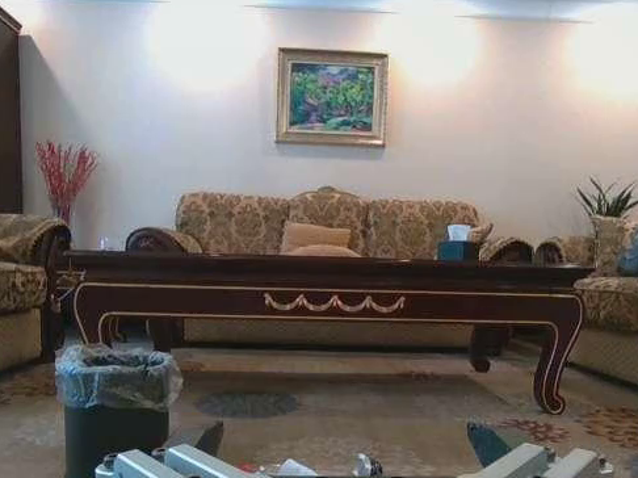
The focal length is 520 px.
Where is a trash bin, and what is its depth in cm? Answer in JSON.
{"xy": [116, 394], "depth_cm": 102.1}
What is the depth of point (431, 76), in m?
3.71
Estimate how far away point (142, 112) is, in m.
3.64
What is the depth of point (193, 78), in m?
3.64
